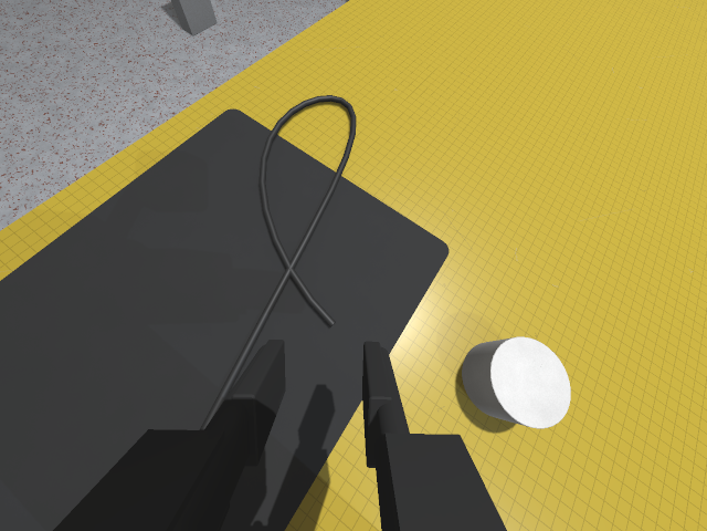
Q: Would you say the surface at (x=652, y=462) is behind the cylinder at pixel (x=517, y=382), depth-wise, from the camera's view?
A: yep
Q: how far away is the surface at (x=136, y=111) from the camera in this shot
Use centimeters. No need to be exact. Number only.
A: 140
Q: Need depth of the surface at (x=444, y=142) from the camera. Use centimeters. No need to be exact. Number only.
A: 28
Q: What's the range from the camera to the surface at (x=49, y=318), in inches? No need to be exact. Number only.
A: 7
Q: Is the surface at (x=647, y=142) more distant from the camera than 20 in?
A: nope
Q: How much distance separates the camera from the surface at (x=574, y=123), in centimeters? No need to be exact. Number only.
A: 31
